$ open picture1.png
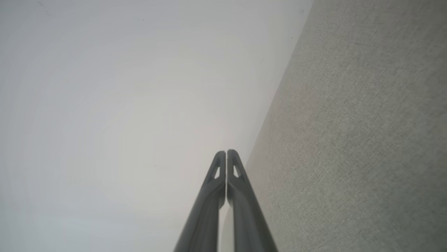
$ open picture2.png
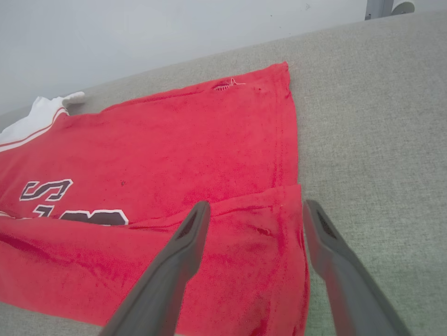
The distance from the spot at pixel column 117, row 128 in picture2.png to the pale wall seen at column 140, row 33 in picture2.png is 297 mm.
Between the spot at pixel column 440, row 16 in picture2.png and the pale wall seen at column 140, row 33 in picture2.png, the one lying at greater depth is the pale wall seen at column 140, row 33 in picture2.png.
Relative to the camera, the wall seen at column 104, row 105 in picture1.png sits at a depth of 589 mm.
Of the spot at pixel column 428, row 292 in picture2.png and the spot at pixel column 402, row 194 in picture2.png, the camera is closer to the spot at pixel column 428, row 292 in picture2.png.
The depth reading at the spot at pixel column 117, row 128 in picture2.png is 289 mm.
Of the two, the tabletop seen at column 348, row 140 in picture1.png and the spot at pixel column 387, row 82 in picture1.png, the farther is the tabletop seen at column 348, row 140 in picture1.png.
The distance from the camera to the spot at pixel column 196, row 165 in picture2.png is 221 mm.
